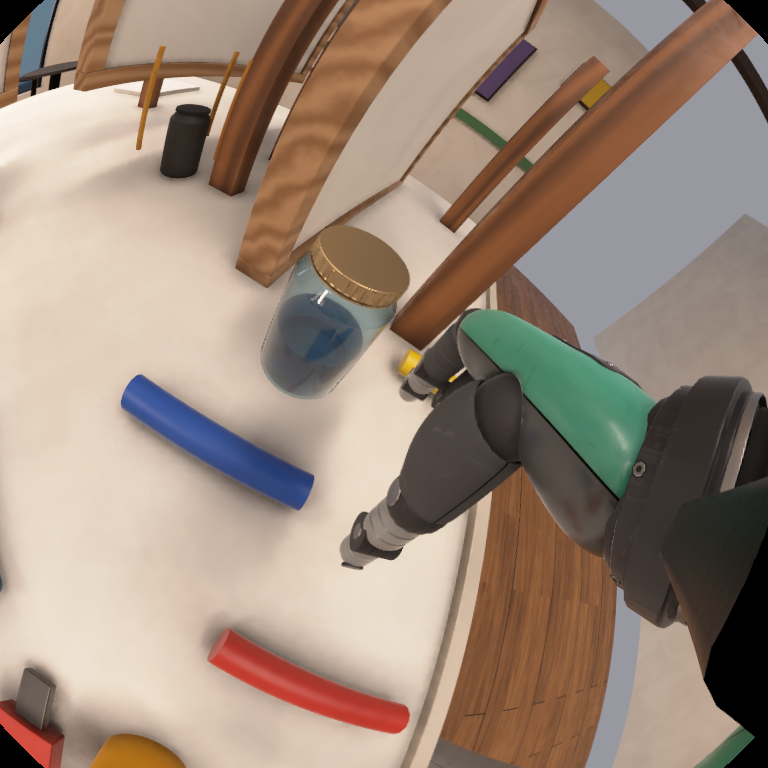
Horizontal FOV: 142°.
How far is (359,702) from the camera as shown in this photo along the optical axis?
0.16m

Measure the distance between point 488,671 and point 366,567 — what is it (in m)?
1.43

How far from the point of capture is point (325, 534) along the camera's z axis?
0.26 m

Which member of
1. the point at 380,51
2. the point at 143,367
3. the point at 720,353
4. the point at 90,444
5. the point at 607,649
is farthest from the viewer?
the point at 720,353

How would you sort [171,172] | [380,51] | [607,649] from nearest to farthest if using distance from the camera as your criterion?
[380,51] < [171,172] < [607,649]

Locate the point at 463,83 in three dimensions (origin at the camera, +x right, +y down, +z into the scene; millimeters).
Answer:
(185, -697, 458)

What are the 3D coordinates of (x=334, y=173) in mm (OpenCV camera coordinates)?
(-61, -260, 317)

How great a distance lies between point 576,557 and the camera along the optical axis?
163.2 cm

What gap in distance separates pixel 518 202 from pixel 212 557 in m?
0.45

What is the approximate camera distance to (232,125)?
0.33m

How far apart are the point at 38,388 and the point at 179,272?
0.712 ft

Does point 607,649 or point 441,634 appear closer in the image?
point 441,634

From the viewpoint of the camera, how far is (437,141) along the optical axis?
292.3 cm

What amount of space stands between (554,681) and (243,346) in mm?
2271

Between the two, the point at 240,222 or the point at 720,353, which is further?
the point at 720,353

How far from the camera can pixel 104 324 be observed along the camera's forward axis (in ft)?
0.74

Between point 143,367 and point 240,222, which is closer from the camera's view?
point 143,367

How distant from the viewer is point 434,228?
31.27 inches

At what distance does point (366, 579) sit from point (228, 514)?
0.465 feet

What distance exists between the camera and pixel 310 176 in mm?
251

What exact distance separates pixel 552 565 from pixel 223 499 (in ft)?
6.53

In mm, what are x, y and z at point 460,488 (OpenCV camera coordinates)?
(26, 36, 100)

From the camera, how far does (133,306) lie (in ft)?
0.83
